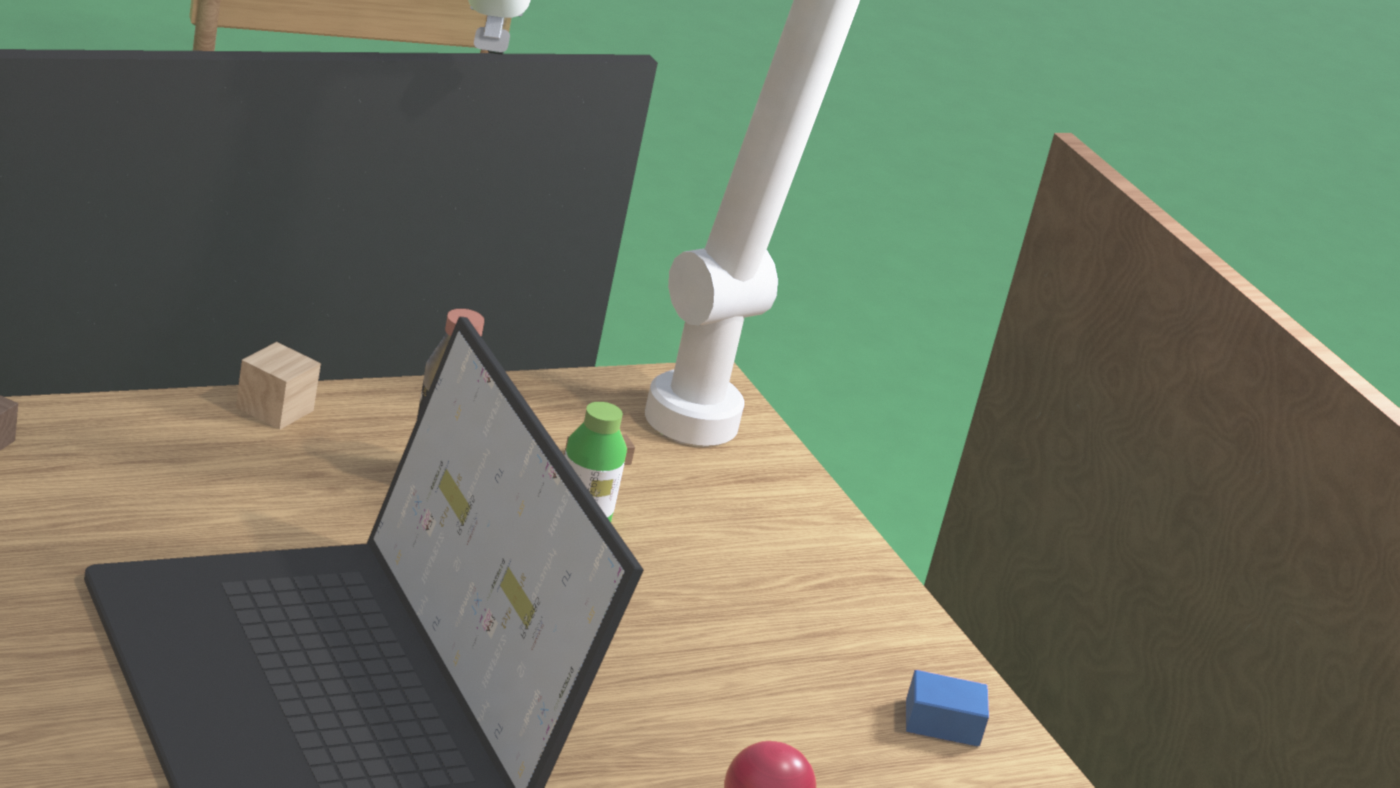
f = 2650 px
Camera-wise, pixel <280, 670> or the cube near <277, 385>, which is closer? pixel <280, 670>
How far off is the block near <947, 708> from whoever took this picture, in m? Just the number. 2.05
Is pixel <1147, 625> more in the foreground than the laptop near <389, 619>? no
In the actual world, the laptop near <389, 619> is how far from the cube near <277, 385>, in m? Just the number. 0.30
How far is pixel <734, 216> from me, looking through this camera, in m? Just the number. 2.28
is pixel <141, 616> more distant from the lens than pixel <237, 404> no
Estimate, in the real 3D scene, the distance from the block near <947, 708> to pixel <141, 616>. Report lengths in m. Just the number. 0.61
